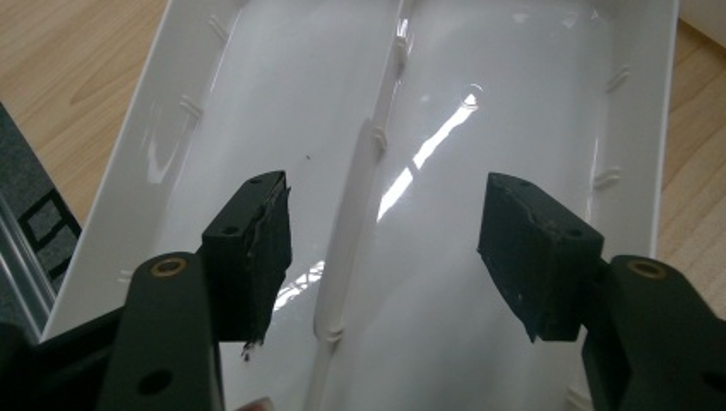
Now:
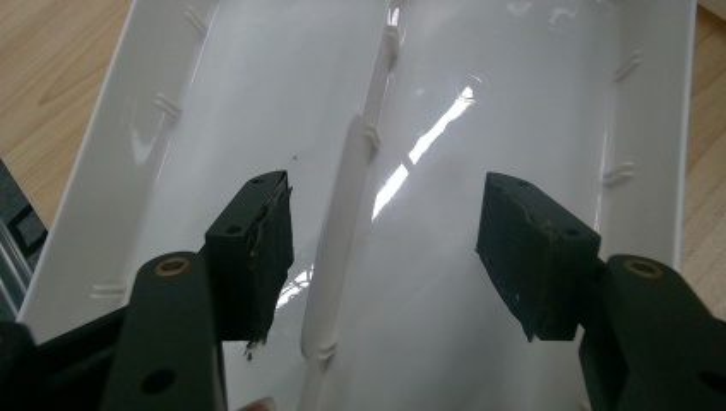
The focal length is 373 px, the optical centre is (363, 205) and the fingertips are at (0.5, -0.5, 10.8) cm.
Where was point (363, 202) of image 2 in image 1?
[370, 203]
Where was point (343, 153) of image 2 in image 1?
[352, 154]
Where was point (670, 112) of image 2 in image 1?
[655, 121]
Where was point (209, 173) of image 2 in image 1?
[227, 171]
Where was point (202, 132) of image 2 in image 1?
[222, 133]
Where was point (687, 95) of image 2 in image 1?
[666, 104]
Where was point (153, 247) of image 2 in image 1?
[173, 240]
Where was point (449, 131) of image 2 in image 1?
[453, 135]
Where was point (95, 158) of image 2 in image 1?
[126, 154]
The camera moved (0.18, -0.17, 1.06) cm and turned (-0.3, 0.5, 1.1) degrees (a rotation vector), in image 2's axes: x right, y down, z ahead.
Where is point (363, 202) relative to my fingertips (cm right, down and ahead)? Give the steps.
Same point in image 1: (370, 203)
Lens distortion: small
With the camera's turn undone = (370, 203) rotated by (0.3, -0.5, -1.1) degrees = (367, 201)
Disparity in x = 367 - 363 = 4 px, too small to triangulate
Depth by eye ~ 13.4 cm
Right of the camera = (x - centre x) * depth / focal length = (363 - 363) * 13.4 / 373 = 0.0 cm
Down from the camera = (y - centre y) * depth / focal length = (202 - 205) * 13.4 / 373 = -0.1 cm
From the fingertips = (right, down, depth) - fingertips = (0.0, -0.1, 13.4) - (0.5, -0.5, 10.8) = (-0.5, 0.4, 2.6) cm
Is that point where the fingertips would close? no
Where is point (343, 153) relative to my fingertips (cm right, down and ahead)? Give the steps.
Same point in image 1: (352, 154)
Lens distortion: small
With the camera's turn undone = (352, 154) rotated by (0.3, -0.5, -1.1) degrees = (348, 152)
Disparity in x = 348 - 343 = 5 px, too small to triangulate
Depth by eye ~ 13.9 cm
Right of the camera = (x - centre x) * depth / focal length = (343 - 363) * 13.9 / 373 = -0.7 cm
Down from the camera = (y - centre y) * depth / focal length = (153 - 205) * 13.9 / 373 = -1.9 cm
From the fingertips = (right, down, depth) - fingertips = (-0.7, -1.9, 13.9) - (0.5, -0.5, 10.8) = (-1.2, -1.4, 3.1) cm
Is that point where the fingertips would close? no
